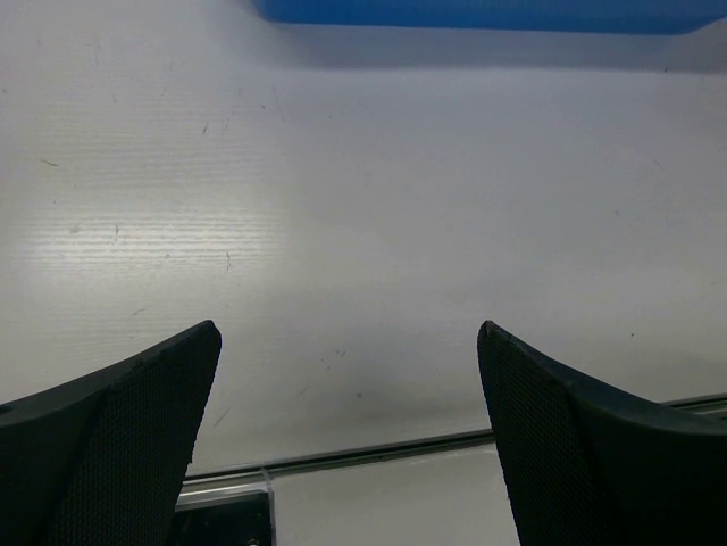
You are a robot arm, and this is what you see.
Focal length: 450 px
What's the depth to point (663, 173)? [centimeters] ~45.2 centimeters
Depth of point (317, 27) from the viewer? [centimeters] ~37.0 centimeters
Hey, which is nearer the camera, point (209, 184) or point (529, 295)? point (209, 184)
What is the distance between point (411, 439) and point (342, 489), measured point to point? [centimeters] ~7.2 centimeters
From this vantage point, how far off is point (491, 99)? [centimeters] ~40.7 centimeters
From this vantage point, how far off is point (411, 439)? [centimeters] ~38.9 centimeters
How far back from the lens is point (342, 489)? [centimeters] ~37.0 centimeters
